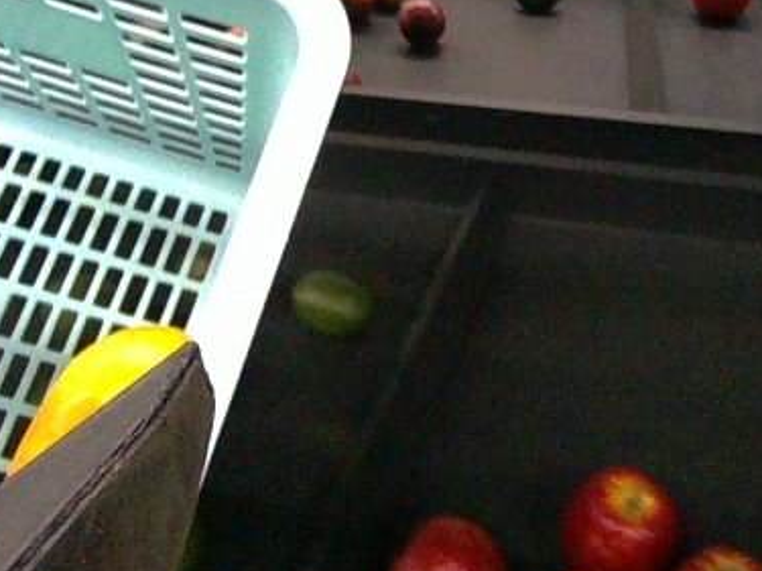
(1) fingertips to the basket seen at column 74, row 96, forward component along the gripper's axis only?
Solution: 312 mm
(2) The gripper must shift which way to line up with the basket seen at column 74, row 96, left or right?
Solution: left
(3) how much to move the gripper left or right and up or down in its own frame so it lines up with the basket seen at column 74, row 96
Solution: 212 mm left and 103 mm down
